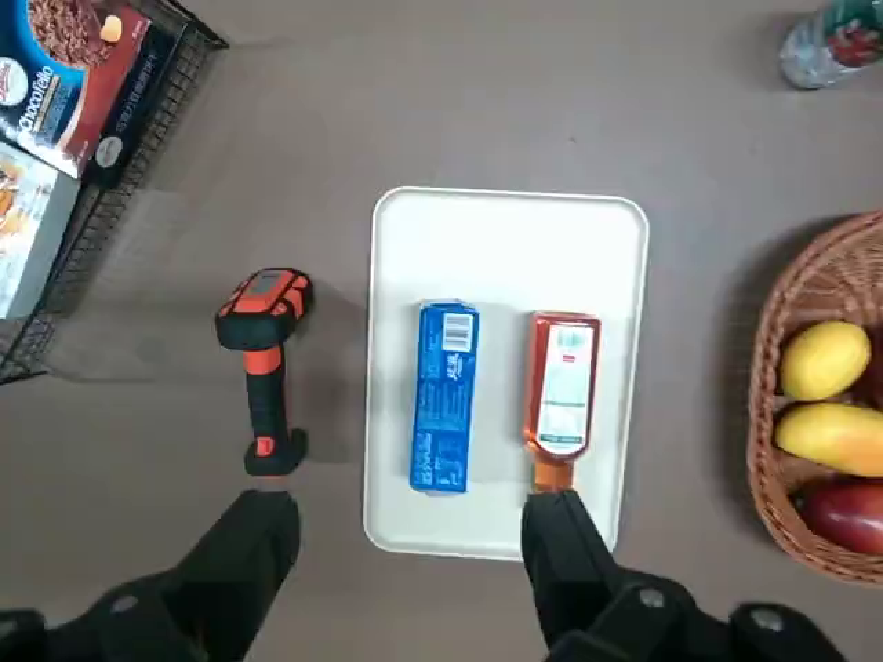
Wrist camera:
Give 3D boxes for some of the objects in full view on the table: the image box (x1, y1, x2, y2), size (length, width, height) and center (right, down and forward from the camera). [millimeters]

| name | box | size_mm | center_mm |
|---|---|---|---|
| orange black power drill | [215, 268, 315, 476] | [184, 62, 106] | [-157, 36, 500] |

